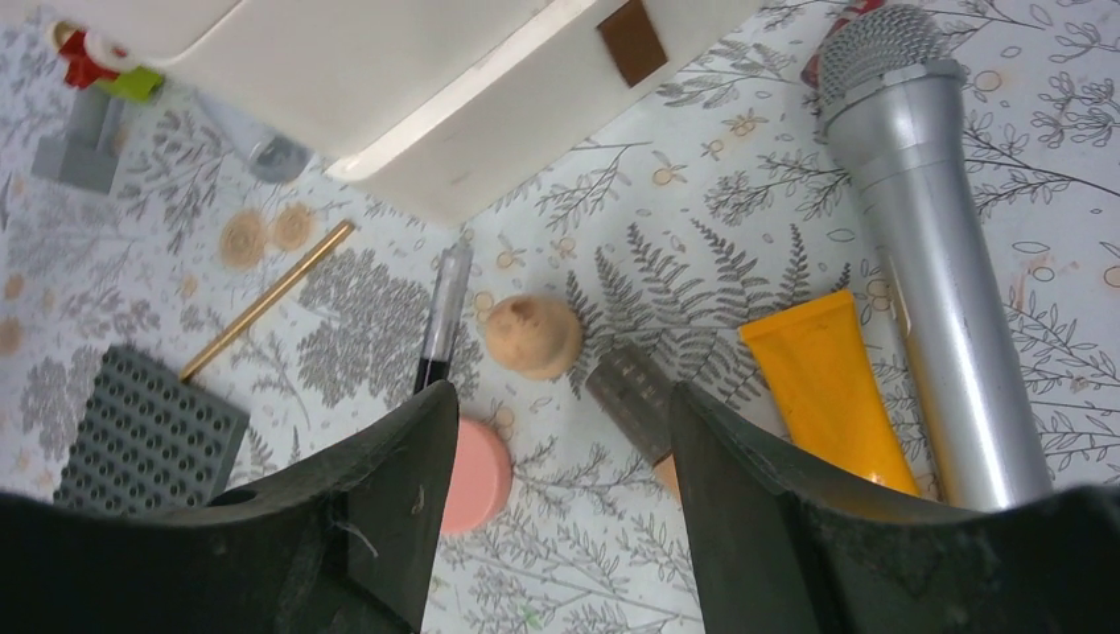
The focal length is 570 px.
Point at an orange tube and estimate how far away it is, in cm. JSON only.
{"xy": [806, 342], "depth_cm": 23.1}
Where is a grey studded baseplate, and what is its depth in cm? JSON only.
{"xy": [153, 449], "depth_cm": 35.0}
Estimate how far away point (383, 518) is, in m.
0.090
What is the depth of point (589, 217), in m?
0.281
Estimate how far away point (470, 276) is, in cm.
30.0
